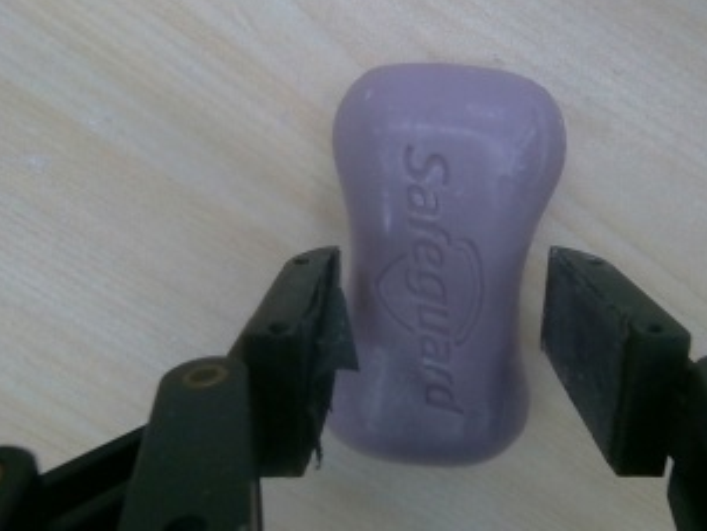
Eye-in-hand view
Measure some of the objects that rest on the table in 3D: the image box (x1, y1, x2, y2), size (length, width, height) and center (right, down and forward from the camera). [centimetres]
1. purple soap bar: [330, 63, 564, 466], [8.8, 4.9, 3.1], [2.1, -0.1, 12.2] cm

